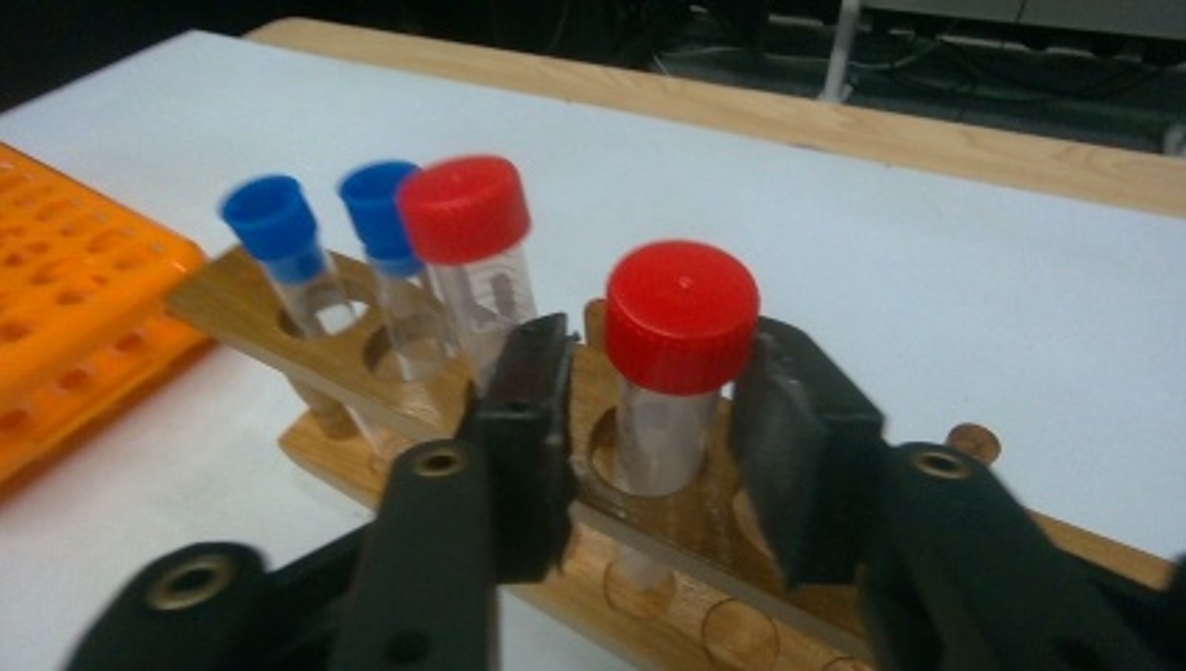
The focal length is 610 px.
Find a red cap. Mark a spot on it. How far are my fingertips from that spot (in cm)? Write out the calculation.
Where the fingertips would meet: pixel (640, 370), depth ≈ 11.2 cm
Red cap: pixel (681, 292), depth ≈ 7.6 cm
Forward = object depth - fingertip depth = 7.6 - 11.2 = -3.6 cm
Right of the fingertips ≈ 0.2 cm
Down from the fingertips ≈ -1.2 cm
Total distance = √(forward² + right² + down²) = √((-3.6)² + 0.2² + (-1.2)²) = 3.8 cm
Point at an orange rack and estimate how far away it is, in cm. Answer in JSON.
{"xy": [93, 261], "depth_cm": 23.7}
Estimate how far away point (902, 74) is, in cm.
170.7
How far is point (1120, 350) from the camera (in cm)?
23.0
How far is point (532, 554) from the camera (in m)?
0.078
